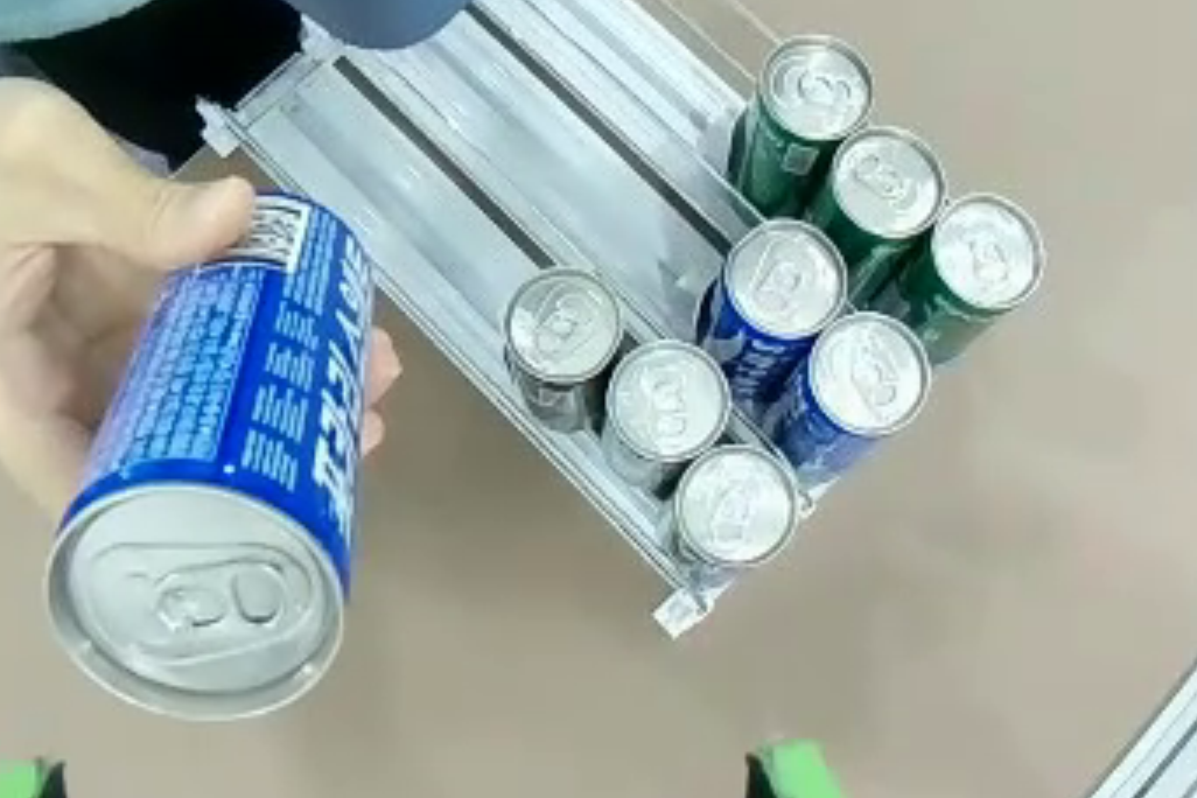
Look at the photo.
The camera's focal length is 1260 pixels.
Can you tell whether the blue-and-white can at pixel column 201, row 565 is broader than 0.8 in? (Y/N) Y.
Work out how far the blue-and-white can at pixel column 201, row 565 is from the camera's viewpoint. I'd estimate 8.0 in.
